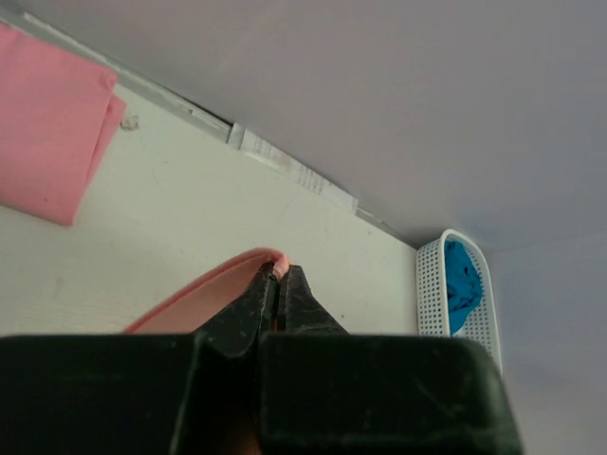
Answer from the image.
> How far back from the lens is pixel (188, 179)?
about 543 millimetres
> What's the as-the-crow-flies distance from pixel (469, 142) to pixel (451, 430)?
about 667 millimetres
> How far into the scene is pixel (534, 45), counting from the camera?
about 447 millimetres
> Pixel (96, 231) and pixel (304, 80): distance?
about 347 millimetres
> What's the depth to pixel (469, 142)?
about 614 millimetres
